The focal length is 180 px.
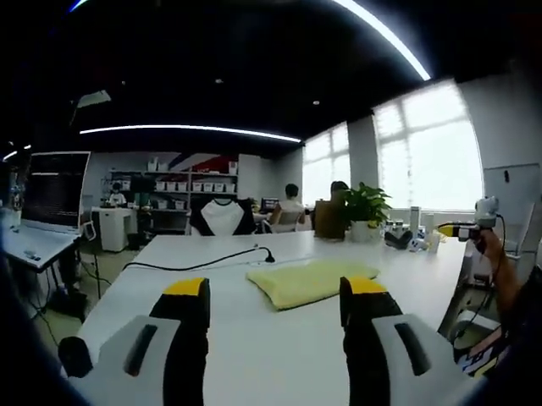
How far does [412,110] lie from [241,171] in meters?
4.791

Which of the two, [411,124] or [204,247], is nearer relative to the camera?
[204,247]

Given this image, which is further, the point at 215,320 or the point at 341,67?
the point at 341,67

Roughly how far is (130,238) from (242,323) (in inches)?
146.92

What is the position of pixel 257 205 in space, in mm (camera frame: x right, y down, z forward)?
(-404, 92, 3603)

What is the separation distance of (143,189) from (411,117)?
5.066 m

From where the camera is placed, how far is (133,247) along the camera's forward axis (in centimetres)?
258.8

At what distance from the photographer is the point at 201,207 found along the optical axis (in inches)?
46.48

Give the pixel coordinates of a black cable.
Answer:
(201, 265)

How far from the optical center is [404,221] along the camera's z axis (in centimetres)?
208.4

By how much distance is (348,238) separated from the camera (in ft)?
3.679

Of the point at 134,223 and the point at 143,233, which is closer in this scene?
the point at 134,223

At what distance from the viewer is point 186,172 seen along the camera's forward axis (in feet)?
15.644

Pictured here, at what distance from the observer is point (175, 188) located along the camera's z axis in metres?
4.568

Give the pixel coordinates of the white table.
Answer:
(127,283)

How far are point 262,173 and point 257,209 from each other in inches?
97.63

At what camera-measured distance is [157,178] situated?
4.410 meters

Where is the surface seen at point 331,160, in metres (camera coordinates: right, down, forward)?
(1.200, -0.886, 3.723)

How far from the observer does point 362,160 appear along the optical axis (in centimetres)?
284.9
